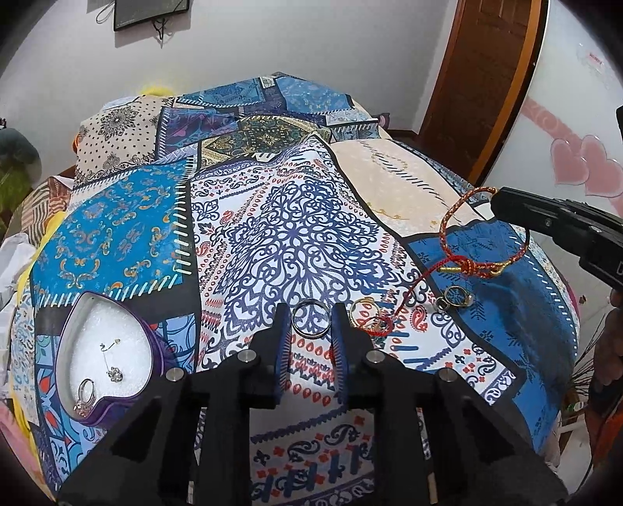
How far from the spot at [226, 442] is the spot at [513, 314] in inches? 7.3 inches
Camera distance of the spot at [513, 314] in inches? 4.9 inches
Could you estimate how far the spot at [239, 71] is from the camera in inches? 40.4 inches
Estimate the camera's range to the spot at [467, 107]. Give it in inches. 50.8 inches
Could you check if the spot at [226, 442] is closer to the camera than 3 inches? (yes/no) yes
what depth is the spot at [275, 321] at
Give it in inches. 4.0 inches
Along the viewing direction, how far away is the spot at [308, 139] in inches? 10.3 inches
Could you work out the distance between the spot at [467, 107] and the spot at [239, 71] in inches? 63.8 inches
